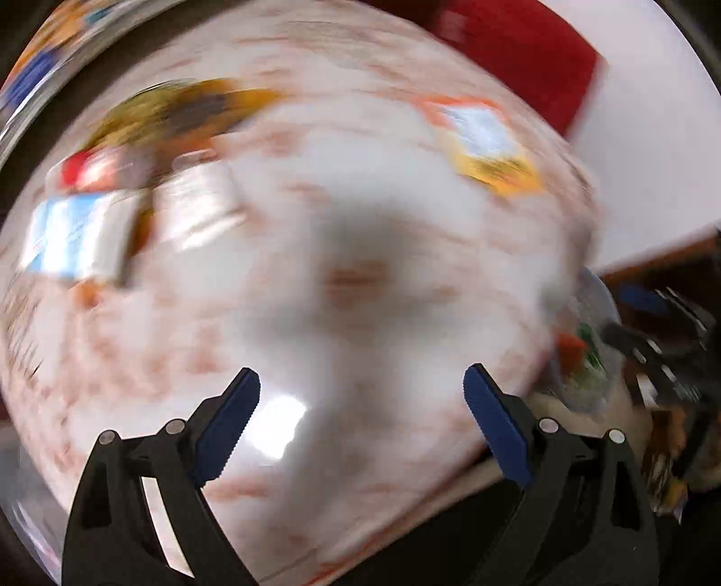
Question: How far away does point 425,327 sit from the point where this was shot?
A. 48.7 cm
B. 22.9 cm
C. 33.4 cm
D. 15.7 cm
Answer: B.

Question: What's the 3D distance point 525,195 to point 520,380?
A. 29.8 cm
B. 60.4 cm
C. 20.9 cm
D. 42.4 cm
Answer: C.

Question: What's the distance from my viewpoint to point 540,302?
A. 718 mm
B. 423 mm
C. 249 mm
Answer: C.

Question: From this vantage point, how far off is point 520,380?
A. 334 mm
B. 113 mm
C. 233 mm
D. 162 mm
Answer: C.

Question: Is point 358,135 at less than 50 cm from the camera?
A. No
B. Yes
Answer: B.

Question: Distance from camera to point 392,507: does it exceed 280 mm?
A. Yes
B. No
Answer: B.

